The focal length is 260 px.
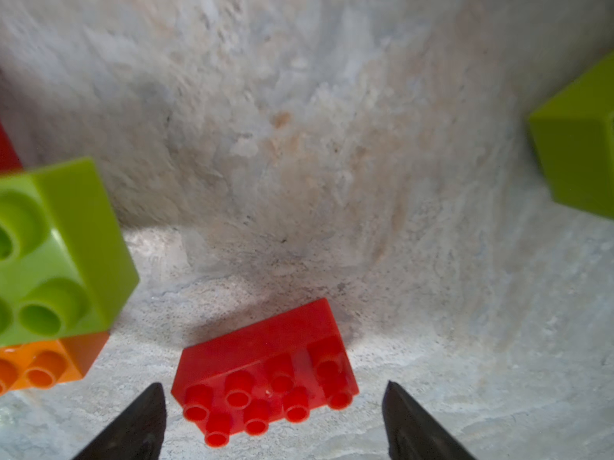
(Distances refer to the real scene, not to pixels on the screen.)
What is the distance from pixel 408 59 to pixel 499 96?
0.030 m

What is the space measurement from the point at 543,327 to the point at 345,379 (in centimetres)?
9.9

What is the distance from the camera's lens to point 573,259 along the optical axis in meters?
0.118

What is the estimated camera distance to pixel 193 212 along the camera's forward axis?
0.270ft

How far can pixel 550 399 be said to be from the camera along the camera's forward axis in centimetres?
15.4

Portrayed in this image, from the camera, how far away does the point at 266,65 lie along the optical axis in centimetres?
7.2

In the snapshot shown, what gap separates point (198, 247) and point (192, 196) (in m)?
0.017

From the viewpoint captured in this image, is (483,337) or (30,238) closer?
(30,238)

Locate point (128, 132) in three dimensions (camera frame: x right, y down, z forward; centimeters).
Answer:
(-5.2, -2.6, 7.0)

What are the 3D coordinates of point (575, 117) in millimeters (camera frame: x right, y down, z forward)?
(64, -25, 76)

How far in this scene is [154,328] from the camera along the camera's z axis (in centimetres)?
9.5

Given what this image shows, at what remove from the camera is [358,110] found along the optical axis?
0.081 meters

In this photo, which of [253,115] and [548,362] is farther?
[548,362]

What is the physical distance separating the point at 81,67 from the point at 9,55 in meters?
0.017

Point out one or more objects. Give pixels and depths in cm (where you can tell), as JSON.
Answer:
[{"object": "tipped lime brick", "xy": [587, 135]}, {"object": "loose red brick", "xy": [263, 373], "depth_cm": 8.8}, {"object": "bench", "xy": [312, 159], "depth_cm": 8.4}]

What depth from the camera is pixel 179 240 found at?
0.085 metres

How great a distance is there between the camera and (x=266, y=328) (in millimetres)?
98

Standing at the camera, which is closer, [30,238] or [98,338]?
[30,238]
